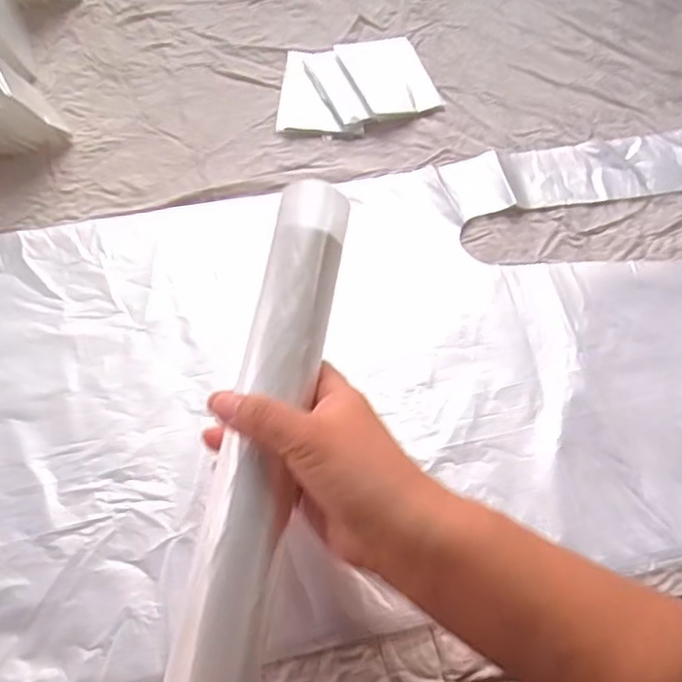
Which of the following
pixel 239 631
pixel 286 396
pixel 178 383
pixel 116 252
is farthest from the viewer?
pixel 116 252

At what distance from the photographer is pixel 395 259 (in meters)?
0.46

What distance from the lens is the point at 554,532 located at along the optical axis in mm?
361

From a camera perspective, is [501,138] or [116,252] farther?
[501,138]

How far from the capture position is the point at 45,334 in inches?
16.28

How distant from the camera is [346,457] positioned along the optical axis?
27.9cm

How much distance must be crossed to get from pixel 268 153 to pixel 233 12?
0.18 meters

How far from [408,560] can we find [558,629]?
2.53 inches

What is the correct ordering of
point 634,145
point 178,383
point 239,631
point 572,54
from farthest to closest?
point 572,54
point 634,145
point 178,383
point 239,631

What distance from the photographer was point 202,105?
0.53 metres

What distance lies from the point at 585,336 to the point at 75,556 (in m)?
0.33

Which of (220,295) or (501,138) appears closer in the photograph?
(220,295)

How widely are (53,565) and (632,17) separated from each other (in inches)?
25.36

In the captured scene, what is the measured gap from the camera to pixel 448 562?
0.27 m

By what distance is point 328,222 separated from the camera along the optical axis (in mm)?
351

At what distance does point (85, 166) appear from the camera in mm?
489

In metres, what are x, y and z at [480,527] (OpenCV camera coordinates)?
(0.059, 0.079, 0.274)

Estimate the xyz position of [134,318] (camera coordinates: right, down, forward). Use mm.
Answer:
(-134, -15, 422)

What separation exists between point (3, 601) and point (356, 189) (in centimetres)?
34.5

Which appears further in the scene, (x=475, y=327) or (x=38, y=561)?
(x=475, y=327)

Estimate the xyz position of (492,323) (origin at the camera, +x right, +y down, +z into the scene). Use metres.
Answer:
(0.098, -0.011, 0.423)

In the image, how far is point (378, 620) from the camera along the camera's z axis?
0.34 m

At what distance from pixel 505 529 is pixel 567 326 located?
0.618ft
